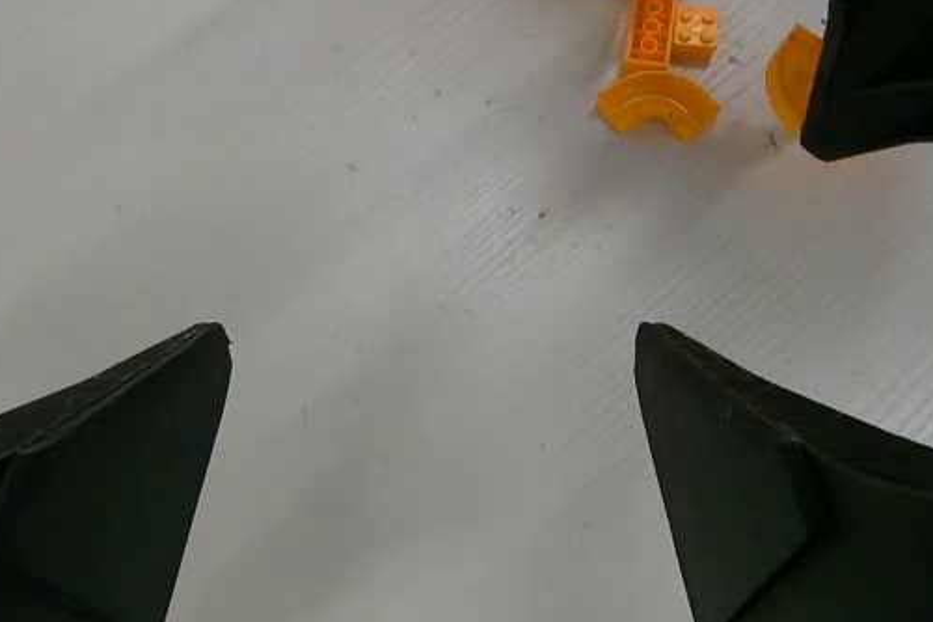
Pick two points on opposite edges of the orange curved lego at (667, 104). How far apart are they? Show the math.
True size ≈ 4.2 cm
Edge pixels: (600, 97), (719, 111)
Size in the image = √((719 − 600)² + (111 − 97)²) = 120 px
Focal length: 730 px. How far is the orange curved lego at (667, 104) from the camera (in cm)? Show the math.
Distance from the camera = focal length × true size / size in the image = 730 × 4.2 / 120 = 25.6 cm
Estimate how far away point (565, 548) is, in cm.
23.9
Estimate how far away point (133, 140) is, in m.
0.287
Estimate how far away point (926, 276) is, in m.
0.248
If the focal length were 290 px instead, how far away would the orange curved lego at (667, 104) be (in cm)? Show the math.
Distance from the camera = focal length × true size / size in the image = 290 × 4.2 / 120 = 10.2 cm
